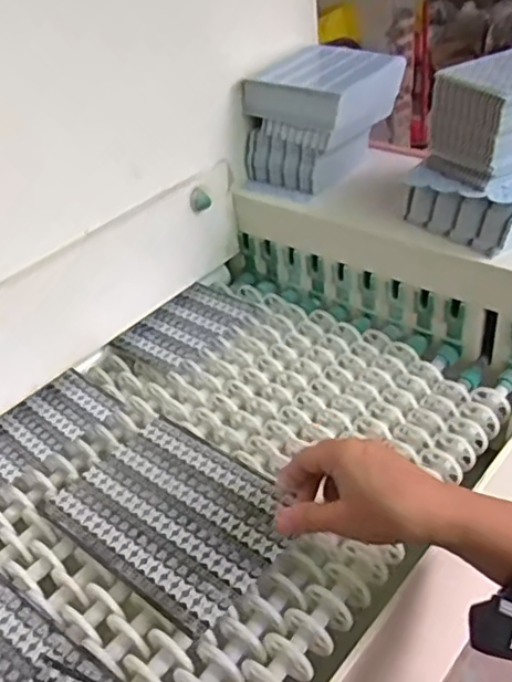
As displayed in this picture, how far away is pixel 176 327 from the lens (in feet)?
2.515

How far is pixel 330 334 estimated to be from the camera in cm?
73.8

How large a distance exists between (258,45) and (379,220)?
26.1 cm

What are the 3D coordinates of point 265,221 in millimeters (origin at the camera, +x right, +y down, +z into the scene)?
(12, -139, 807)

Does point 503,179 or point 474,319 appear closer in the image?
point 503,179

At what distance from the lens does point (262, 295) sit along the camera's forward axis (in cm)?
81.4

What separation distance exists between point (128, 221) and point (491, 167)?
374 millimetres

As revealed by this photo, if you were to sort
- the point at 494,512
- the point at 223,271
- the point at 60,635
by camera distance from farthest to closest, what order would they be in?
the point at 223,271 > the point at 60,635 > the point at 494,512

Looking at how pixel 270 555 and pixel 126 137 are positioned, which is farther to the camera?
pixel 126 137

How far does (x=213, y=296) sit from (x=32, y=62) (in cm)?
30.1

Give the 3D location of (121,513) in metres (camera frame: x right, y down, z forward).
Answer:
(-0.112, 0.144, 0.559)

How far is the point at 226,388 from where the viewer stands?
690 mm

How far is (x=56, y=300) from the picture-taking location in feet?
2.374

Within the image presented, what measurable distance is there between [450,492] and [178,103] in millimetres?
531

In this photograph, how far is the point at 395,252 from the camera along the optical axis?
701mm

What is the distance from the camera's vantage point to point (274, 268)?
83.9cm

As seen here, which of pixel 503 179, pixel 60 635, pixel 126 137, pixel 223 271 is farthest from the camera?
pixel 223 271

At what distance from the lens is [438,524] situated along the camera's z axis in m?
0.413

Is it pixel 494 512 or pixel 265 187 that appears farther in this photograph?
pixel 265 187

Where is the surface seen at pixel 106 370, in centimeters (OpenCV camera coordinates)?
(-16.1, 3.3, 73.8)

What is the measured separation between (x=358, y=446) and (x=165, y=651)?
0.201 m

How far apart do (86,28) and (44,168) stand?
0.143 metres

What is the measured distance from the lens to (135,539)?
1.744 feet
